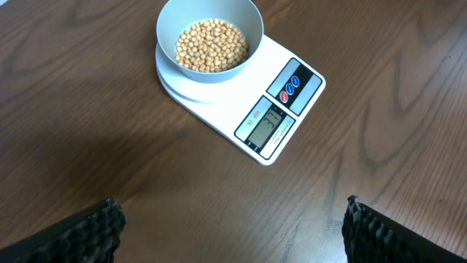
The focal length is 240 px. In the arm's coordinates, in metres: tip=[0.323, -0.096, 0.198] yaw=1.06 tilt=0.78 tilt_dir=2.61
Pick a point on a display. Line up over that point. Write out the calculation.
Display: at (271, 120)
Spot straight below the gripper: (228, 212)
Offset right in the picture ≈ 0.054 m
Offset up in the picture ≈ 0.114 m
Picture right, in the arm's axes = (cos(yaw), sin(yaw)) = (cos(1.06), sin(1.06)) = (0.489, 0.872)
Picture up, in the arm's axes = (-sin(yaw), cos(yaw)) = (-0.872, 0.489)
Move = offset right * picture right + offset up * picture up = 0.054 * (0.489, 0.872) + 0.114 * (-0.872, 0.489) = (-0.073, 0.103) m
Goal = tip + move = (0.323, -0.096) + (-0.073, 0.103) = (0.250, 0.007) m
Length of the move = sqrt((-0.073)^2 + 0.103^2) = 0.126 m
Lined up already (within 0.02 m)? 0.126 >= 0.02, so no
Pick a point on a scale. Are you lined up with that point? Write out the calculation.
Scale: at (253, 107)
Spot straight below the gripper: (228, 212)
Offset right in the picture ≈ 0.029 m
Offset up in the picture ≈ 0.130 m
Picture right, in the arm's axes = (cos(yaw), sin(yaw)) = (cos(1.06), sin(1.06)) = (0.489, 0.872)
Picture up, in the arm's axes = (-sin(yaw), cos(yaw)) = (-0.872, 0.489)
Move = offset right * picture right + offset up * picture up = 0.029 * (0.489, 0.872) + 0.130 * (-0.872, 0.489) = (-0.099, 0.089) m
Goal = tip + move = (0.323, -0.096) + (-0.099, 0.089) = (0.224, -0.007) m
Length of the move = sqrt((-0.099)^2 + 0.089^2) = 0.133 m
Lined up (within 0.02 m)? 0.133 >= 0.02, so no
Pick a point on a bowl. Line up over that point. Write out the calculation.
Bowl: at (182, 12)
Spot straight below the gripper: (228, 212)
Offset right in the picture ≈ -0.063 m
Offset up in the picture ≈ 0.234 m
Picture right, in the arm's axes = (cos(yaw), sin(yaw)) = (cos(1.06), sin(1.06)) = (0.489, 0.872)
Picture up, in the arm's axes = (-sin(yaw), cos(yaw)) = (-0.872, 0.489)
Move = offset right * picture right + offset up * picture up = -0.063 * (0.489, 0.872) + 0.234 * (-0.872, 0.489) = (-0.235, 0.059) m
Goal = tip + move = (0.323, -0.096) + (-0.235, 0.059) = (0.088, -0.037) m
Length of the move = sqrt((-0.235)^2 + 0.059^2) = 0.242 m
Lined up already (within 0.02 m)? 0.242 >= 0.02, so no
